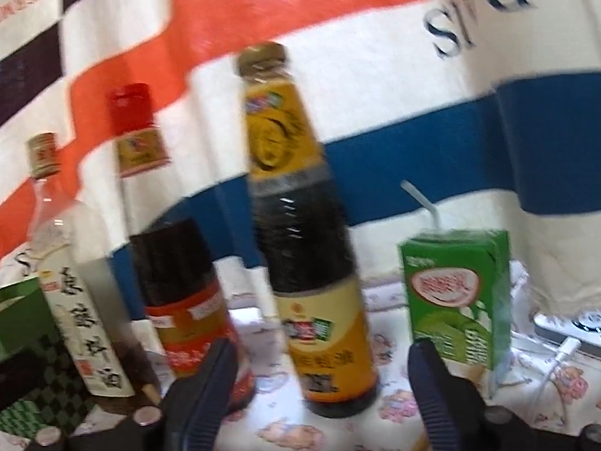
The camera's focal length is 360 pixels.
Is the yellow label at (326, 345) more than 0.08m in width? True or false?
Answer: false
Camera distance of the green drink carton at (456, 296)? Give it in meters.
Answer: 0.210m
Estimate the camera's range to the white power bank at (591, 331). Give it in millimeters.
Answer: 209mm
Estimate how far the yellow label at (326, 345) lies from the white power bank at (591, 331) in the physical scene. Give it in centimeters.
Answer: 19.7cm
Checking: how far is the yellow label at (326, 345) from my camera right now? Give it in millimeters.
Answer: 214mm
